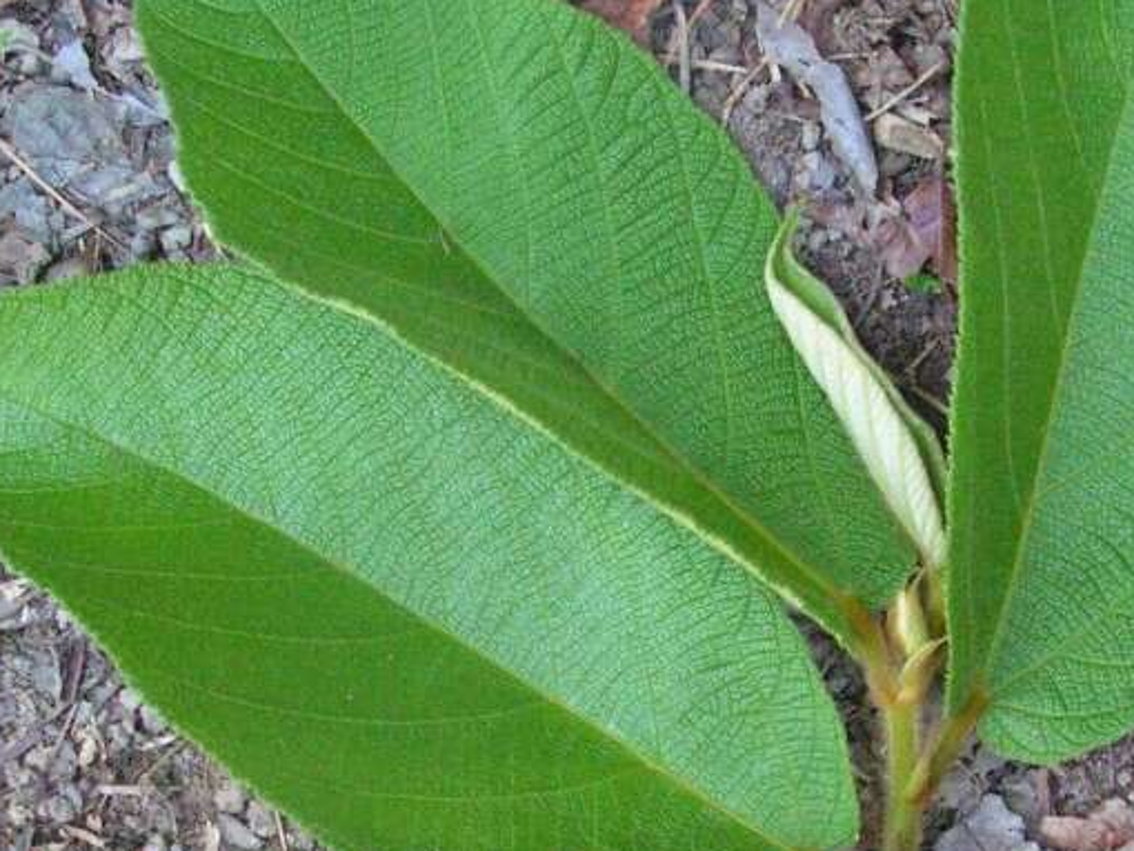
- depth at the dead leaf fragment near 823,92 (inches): 22.5
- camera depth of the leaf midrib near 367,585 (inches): 20.6
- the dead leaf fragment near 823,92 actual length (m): 0.041
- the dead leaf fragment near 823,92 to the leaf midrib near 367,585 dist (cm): 13.8
